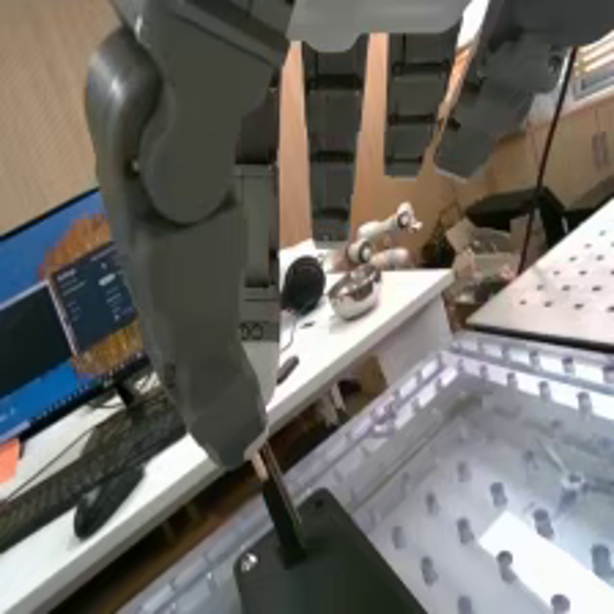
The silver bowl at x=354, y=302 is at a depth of 0.716 m.
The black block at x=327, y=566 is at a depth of 0.197 m.
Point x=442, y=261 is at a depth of 2.913 m.
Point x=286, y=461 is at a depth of 0.996 m.
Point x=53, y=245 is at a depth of 0.819 m.
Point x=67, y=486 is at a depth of 0.671 m.
